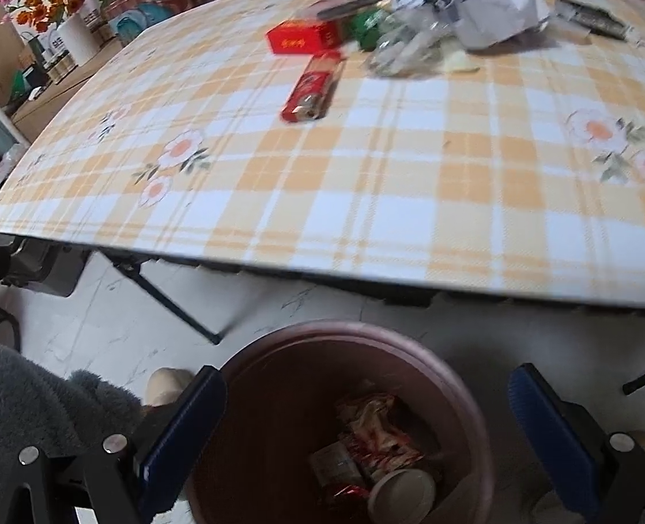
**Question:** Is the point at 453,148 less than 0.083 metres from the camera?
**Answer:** No.

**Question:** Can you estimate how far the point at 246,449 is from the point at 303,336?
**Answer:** 0.154 metres.

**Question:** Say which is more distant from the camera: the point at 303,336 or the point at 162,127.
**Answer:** The point at 303,336.

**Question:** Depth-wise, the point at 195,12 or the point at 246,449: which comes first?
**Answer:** The point at 246,449.

